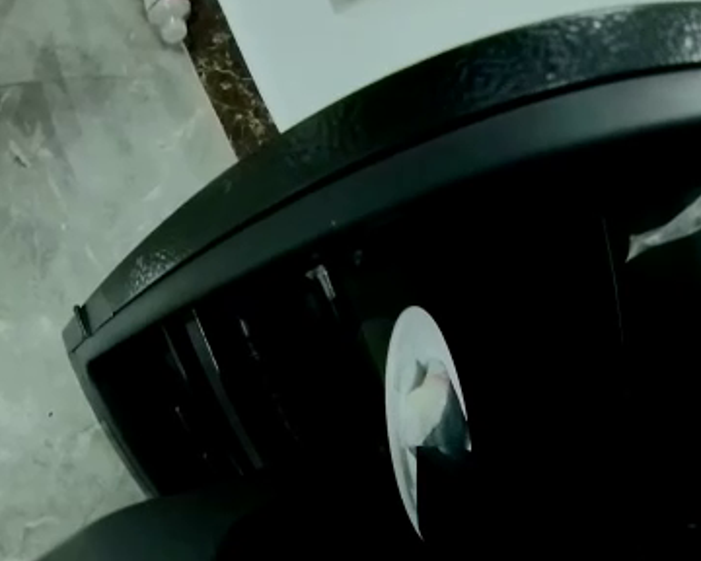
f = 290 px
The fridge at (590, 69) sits 0.043 m from the camera.
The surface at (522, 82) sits 0.050 m from the camera.
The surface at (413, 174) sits 0.065 m from the camera.
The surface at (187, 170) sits 0.399 m from the camera.
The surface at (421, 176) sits 0.064 m from the camera.
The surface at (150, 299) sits 0.118 m from the camera.
